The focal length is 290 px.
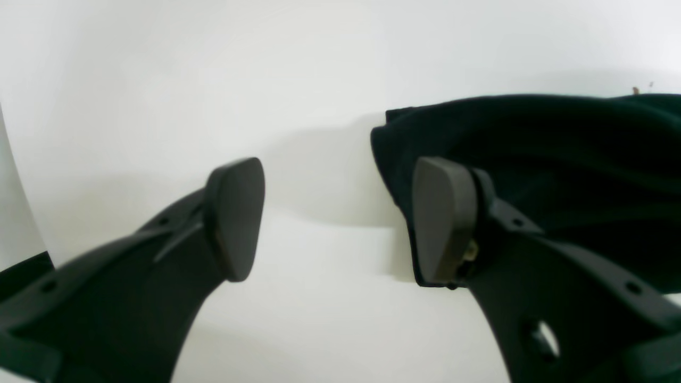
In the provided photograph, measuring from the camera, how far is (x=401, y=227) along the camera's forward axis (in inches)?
7.86

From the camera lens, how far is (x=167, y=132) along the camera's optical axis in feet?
0.707

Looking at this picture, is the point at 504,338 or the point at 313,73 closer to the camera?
the point at 504,338

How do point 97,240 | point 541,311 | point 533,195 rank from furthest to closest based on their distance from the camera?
point 97,240, point 533,195, point 541,311

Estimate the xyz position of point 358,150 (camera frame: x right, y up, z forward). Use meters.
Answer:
(0.008, 0.029, 0.193)

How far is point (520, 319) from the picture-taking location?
70 mm

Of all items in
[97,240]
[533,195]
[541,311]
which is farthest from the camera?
[97,240]

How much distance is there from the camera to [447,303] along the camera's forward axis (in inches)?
8.11

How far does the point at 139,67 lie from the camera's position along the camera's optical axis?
20.7 centimetres

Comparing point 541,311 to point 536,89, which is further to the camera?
point 536,89

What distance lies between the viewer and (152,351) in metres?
0.066

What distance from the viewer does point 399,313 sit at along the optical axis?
214 millimetres

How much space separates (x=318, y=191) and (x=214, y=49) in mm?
119

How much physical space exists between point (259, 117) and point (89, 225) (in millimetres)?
187

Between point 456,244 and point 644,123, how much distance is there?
0.151 metres

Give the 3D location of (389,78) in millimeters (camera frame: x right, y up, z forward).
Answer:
(27, 72, 180)

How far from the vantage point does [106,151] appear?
0.228m

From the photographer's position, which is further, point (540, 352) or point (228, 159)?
point (228, 159)

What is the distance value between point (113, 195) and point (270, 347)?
0.182 m

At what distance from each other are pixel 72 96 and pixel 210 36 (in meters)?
0.129

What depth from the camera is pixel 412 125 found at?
16.4 centimetres

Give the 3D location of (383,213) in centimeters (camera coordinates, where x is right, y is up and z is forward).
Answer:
(2.6, -1.3, 20.0)

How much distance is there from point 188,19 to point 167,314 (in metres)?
0.203
